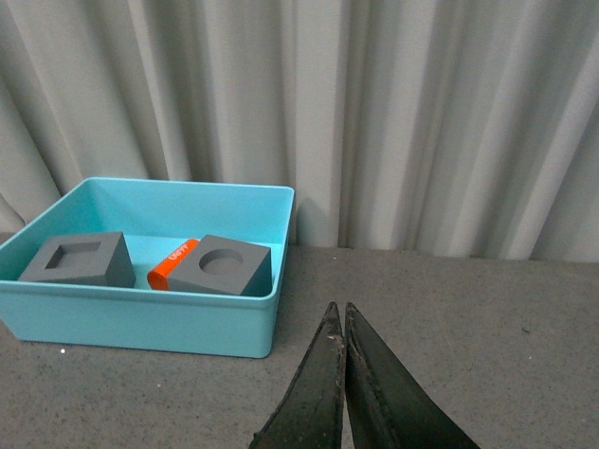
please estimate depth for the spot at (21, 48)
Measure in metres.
0.494 m.
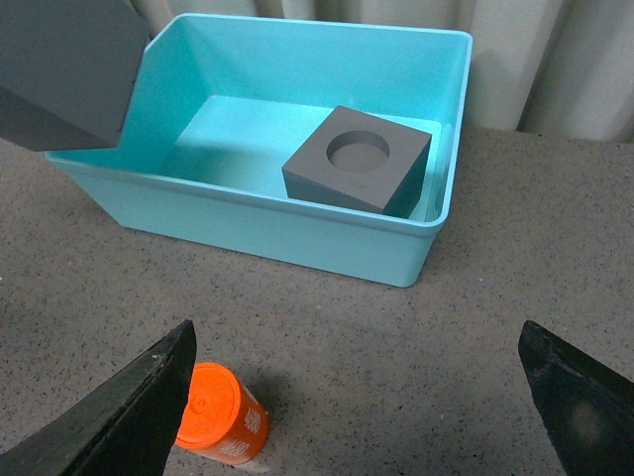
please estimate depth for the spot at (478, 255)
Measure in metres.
0.343 m.
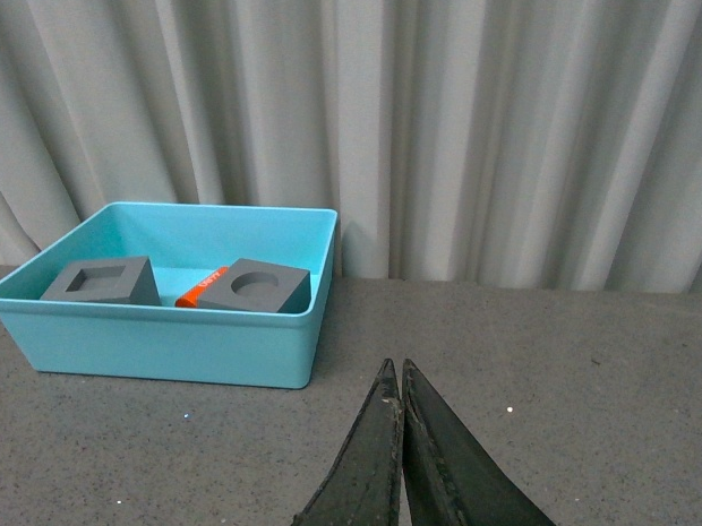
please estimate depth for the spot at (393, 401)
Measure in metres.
0.082 m.
